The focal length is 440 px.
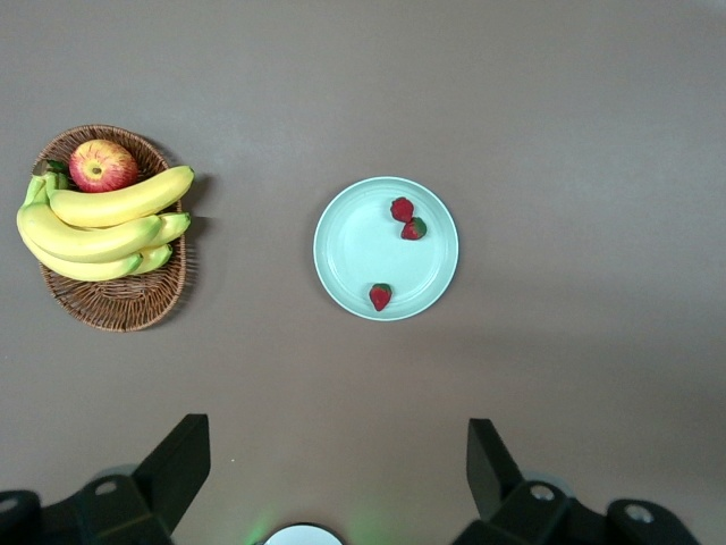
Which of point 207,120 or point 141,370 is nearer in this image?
point 207,120

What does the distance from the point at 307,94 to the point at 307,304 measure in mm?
292

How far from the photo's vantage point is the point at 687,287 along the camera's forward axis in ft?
2.10

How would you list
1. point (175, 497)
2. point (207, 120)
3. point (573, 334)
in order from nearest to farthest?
point (175, 497) < point (207, 120) < point (573, 334)

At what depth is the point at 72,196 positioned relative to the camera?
0.54m

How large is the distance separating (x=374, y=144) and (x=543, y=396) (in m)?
0.45

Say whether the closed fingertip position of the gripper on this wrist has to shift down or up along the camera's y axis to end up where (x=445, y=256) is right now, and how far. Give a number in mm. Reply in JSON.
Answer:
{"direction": "up", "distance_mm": 92}

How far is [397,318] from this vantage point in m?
0.62

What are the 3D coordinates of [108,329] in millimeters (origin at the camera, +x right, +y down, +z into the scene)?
(-365, 74, 617)

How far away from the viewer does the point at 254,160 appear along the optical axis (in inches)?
24.00

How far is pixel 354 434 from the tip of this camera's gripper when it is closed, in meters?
0.55

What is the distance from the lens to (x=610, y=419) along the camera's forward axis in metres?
0.67

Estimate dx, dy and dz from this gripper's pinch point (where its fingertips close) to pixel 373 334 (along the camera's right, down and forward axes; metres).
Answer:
(0.021, 0.022, 0.488)

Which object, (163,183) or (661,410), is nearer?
(163,183)

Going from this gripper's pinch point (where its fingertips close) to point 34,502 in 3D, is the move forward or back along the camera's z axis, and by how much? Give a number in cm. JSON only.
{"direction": "back", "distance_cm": 6.5}

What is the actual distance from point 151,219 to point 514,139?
1.606ft

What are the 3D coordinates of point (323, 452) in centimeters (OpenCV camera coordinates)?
(-6.7, 27.4, 68.6)

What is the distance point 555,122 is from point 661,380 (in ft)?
1.38

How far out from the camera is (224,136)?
60.4 cm

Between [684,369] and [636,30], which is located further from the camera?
[684,369]

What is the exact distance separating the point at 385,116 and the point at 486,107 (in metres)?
0.14

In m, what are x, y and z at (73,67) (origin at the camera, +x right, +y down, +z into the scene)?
(-0.396, -0.283, 0.588)

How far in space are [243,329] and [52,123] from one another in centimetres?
38.6

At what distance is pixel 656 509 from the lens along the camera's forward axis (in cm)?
9.6

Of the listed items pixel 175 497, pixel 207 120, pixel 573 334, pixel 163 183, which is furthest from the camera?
pixel 573 334

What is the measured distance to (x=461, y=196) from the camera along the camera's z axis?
2.028ft

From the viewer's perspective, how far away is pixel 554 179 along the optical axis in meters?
0.61
